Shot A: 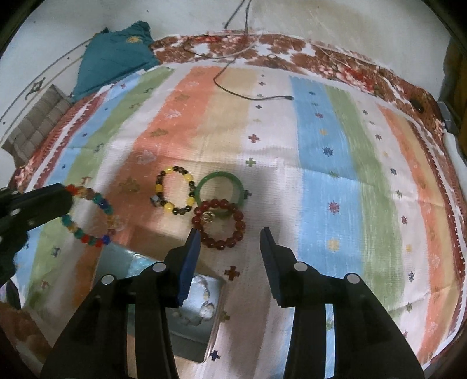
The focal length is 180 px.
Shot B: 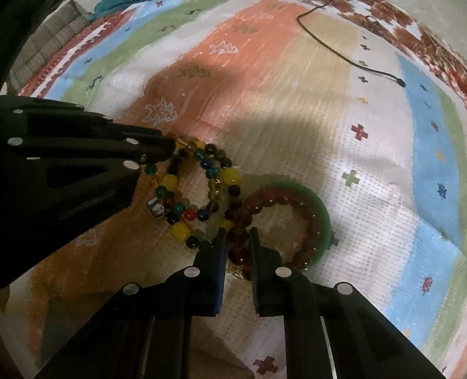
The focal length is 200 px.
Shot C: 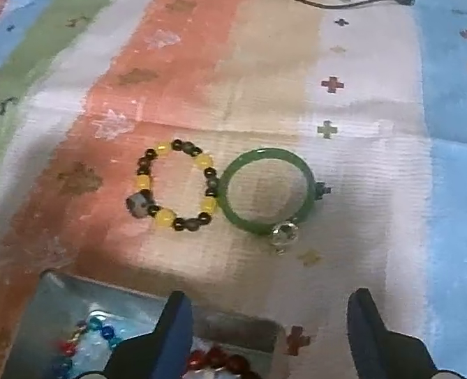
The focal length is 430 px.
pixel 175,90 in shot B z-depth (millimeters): 185
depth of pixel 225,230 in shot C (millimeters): 302
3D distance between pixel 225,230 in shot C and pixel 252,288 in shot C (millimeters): 49
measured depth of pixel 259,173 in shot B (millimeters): 156
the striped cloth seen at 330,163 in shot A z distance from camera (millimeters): 283
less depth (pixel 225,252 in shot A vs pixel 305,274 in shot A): pixel 305,274 in shot A
